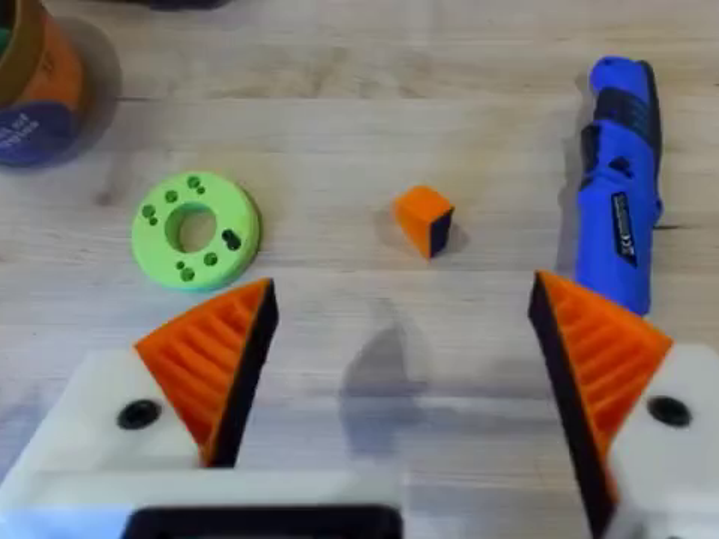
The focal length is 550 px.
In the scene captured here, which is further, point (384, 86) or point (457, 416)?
point (384, 86)

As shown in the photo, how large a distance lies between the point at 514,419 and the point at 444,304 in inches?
3.61

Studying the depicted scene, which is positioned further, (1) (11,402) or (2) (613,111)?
(1) (11,402)

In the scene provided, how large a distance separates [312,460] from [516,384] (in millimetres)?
148

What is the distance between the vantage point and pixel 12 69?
35.5cm

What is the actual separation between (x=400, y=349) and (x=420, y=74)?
0.216 m

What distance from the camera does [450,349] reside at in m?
0.381

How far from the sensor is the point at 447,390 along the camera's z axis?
376 mm

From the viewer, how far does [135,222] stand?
1.328ft

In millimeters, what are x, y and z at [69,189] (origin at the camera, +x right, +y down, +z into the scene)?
(-222, -62, 436)

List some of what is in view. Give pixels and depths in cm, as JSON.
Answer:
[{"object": "screwdriver", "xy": [622, 178], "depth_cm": 35.2}]

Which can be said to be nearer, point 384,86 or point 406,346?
point 406,346

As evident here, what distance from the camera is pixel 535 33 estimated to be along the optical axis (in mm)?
425

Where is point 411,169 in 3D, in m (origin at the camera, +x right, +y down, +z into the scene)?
(0.039, -0.075, 0.412)

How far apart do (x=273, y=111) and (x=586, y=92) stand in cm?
24.3

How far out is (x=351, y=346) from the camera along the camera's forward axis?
15.31 inches

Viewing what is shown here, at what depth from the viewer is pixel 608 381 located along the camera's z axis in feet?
0.435

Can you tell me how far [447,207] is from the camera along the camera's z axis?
31.5 cm
